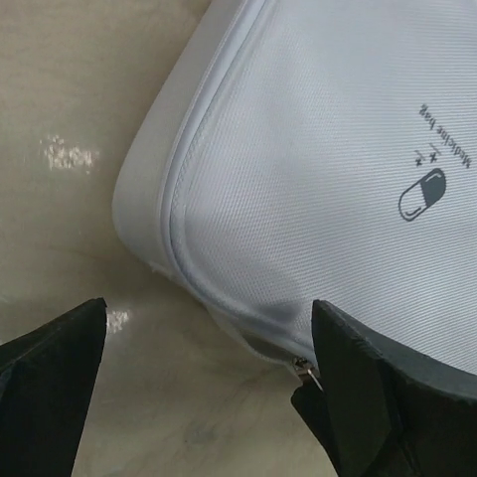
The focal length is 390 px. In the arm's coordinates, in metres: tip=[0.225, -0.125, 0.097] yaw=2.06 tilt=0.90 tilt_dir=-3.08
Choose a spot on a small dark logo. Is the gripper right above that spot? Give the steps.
Small dark logo: pixel (426, 191)
Where the gripper would land: (207, 305)
Gap right in the picture ~ 0.126 m
Gap up in the picture ~ 0.050 m
Picture right, in the arm's axes = (cos(yaw), sin(yaw)) = (cos(2.06), sin(2.06)) = (-0.470, 0.883)
Picture up, in the arm's axes = (-sin(yaw), cos(yaw)) = (-0.883, -0.470)
Move = gap right * picture right + gap up * picture up = 0.126 * (-0.470, 0.883) + 0.050 * (-0.883, -0.470) = (-0.103, 0.088) m
Target = tip + move = (0.225, -0.125) + (-0.103, 0.088) = (0.122, -0.037) m
Length of the move = sqrt((-0.103)**2 + 0.088**2) = 0.135 m
Lined up (within 0.02 m)? 0.135 >= 0.02, so no
